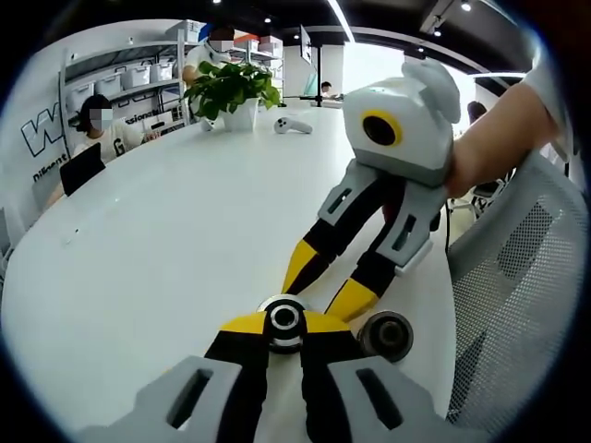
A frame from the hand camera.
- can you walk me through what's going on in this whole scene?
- two grippers with yellow-tipped fingers are working around a round metal part on a white table, and an arm reaches in from the right with one of them. a potted plant sits farther back on the table, and a few people are around the room. there are shelves with bins along the back left and a grey mesh chair on the right.
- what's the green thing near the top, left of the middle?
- a leafy potted plant
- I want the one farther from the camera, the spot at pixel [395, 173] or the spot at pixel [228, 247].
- The spot at pixel [228, 247].
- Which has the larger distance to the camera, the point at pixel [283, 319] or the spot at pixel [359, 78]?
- The spot at pixel [359, 78].
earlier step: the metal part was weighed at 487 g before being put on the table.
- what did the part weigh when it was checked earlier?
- it weighed 487 g.
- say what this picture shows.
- a wide-angle view of yellow-tipped grippers handling a round metal part on a white table in an office-like room.
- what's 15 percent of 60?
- it's 9
